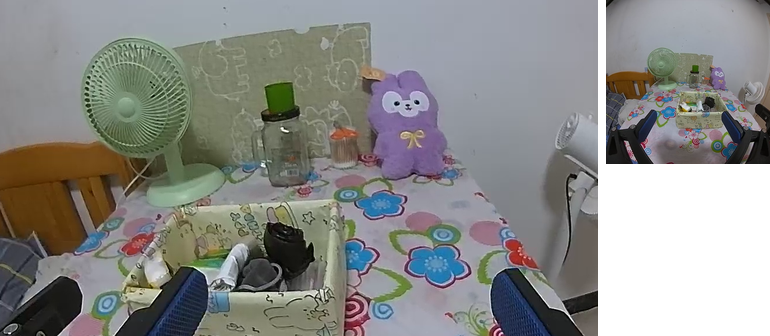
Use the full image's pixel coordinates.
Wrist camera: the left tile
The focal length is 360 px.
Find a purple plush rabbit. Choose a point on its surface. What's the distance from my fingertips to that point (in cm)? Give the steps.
Where the fingertips would meet: pixel (351, 269), depth ≈ 12.9 cm
Purple plush rabbit: pixel (410, 123), depth ≈ 65.1 cm
Forward = object depth - fingertip depth = 65.1 - 12.9 = 52.2 cm
Right of the fingertips ≈ 11.2 cm
Down from the fingertips ≈ -12.3 cm
Straight-line distance = sqrt(forward^2 + right^2 + down^2) = sqrt(52.2^2 + 11.2^2 + (-12.3)^2) = 54.8 cm
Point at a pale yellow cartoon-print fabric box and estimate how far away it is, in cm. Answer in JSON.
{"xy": [282, 325], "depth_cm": 27.0}
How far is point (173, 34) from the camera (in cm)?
67.5
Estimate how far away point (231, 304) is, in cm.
26.0
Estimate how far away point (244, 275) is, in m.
0.338
